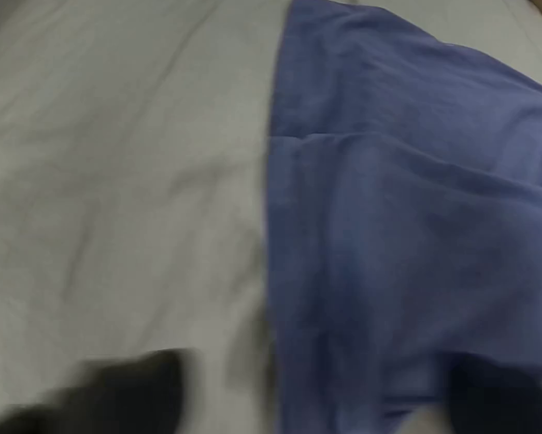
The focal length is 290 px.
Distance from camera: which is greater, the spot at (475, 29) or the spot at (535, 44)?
spot at (535, 44)
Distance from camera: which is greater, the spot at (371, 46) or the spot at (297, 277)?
spot at (371, 46)
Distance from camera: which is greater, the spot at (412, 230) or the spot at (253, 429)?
spot at (412, 230)
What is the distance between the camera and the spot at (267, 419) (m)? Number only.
0.130
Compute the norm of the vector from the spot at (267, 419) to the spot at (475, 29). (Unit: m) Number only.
0.516
